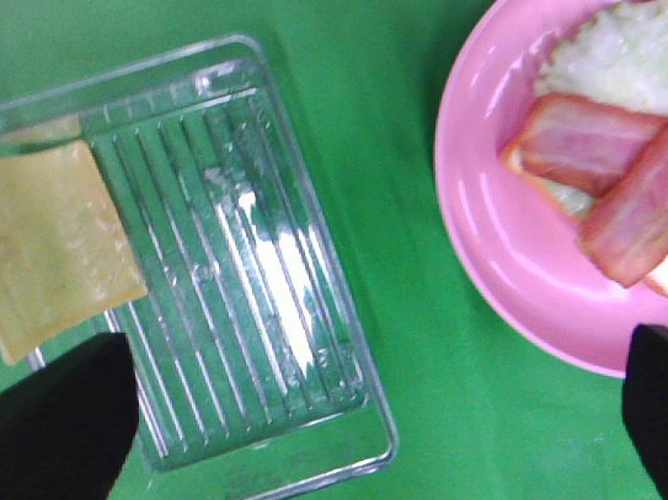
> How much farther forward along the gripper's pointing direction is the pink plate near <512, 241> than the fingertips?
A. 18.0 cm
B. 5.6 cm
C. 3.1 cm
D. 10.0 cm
A
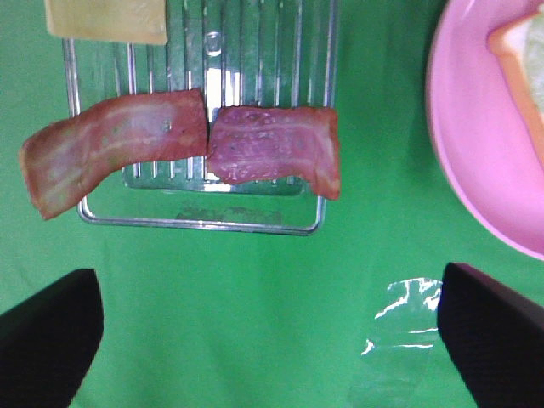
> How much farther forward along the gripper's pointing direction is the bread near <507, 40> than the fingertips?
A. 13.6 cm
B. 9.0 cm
A
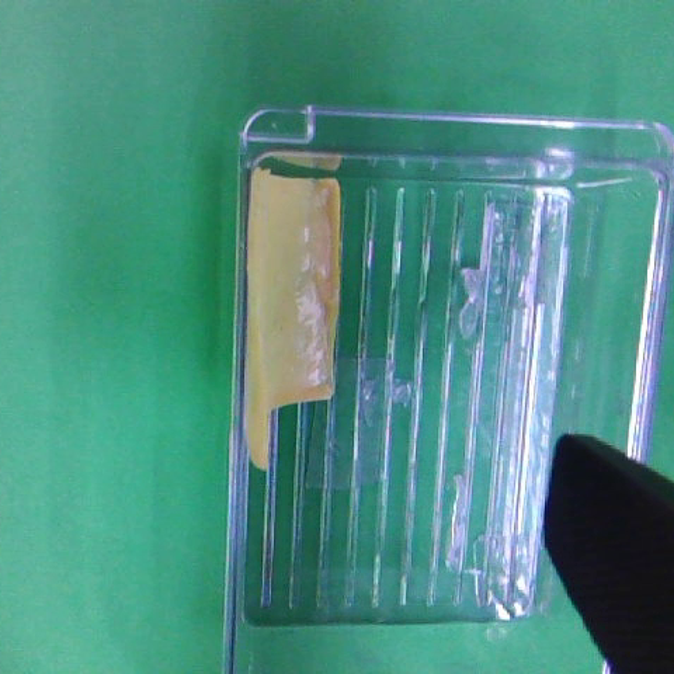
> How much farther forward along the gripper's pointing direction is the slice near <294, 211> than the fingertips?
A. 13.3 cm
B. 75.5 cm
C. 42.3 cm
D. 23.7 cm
A
